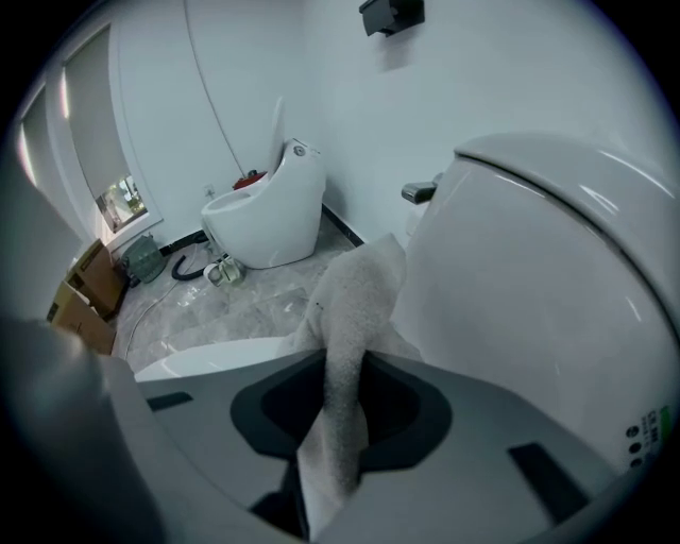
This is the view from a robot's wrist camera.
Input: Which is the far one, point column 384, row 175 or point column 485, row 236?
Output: Of point column 384, row 175 and point column 485, row 236, the camera is farther from point column 384, row 175.
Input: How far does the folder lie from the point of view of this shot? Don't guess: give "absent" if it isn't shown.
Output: absent
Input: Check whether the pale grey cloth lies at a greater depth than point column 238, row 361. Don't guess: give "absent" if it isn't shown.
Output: Nope
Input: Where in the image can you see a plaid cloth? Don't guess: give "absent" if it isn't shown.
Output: absent
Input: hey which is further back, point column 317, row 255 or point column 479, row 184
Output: Comparing point column 317, row 255 with point column 479, row 184, the object at greater depth is point column 317, row 255.
